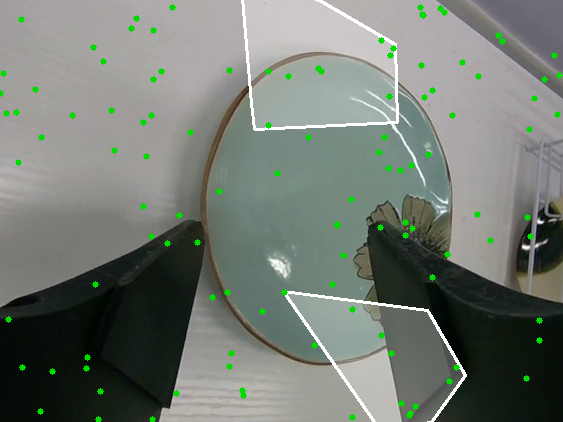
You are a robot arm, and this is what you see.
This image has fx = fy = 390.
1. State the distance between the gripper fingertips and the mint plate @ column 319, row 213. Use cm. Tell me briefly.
Measured at the fingertips, my distance to the mint plate @ column 319, row 213 is 10.8cm.
